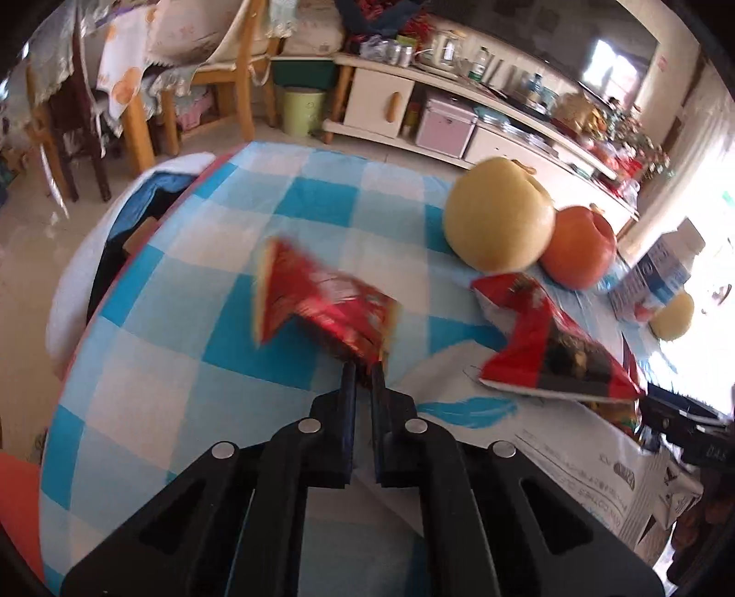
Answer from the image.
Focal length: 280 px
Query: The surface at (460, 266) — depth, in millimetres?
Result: 192 millimetres
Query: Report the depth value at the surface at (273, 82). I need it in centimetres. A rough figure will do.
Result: 100 centimetres
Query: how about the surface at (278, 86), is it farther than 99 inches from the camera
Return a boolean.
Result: False
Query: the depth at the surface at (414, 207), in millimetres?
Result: 222 millimetres
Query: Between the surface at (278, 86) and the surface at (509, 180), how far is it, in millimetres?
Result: 1405 millimetres
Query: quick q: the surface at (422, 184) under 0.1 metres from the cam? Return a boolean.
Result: False
